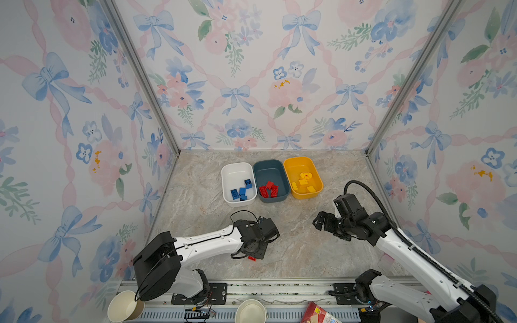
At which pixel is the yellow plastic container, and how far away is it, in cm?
(304, 181), 105.2 cm
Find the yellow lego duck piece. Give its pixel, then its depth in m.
(305, 176), 1.070 m
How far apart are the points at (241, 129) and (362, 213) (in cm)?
78.6
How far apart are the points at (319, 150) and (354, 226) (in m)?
0.737
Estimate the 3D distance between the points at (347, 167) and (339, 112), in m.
0.315
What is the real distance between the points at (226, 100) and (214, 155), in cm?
34.5
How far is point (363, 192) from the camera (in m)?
1.048
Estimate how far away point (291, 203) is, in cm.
100.6
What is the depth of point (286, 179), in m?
1.020
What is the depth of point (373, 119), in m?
1.093
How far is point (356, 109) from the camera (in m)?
1.054
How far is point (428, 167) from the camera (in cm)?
83.4
